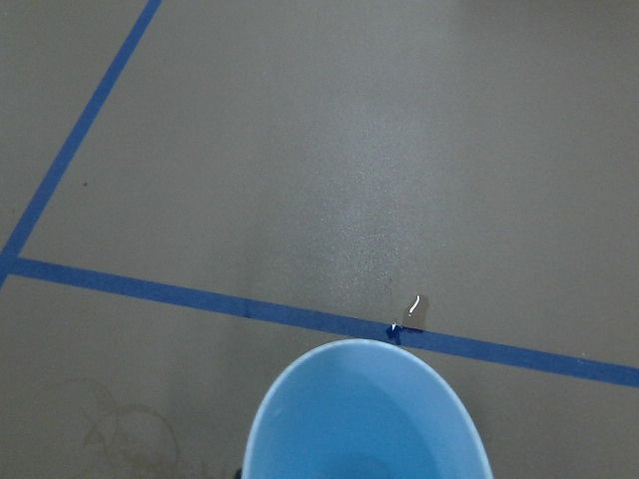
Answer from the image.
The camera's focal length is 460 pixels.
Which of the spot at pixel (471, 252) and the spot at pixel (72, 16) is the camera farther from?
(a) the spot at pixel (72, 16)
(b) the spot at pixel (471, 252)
(a) the spot at pixel (72, 16)
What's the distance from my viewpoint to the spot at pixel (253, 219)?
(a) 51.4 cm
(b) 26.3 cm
(b) 26.3 cm
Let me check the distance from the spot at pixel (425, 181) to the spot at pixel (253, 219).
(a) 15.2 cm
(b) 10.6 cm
(b) 10.6 cm
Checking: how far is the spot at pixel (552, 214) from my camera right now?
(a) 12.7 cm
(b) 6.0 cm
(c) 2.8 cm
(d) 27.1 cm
(d) 27.1 cm
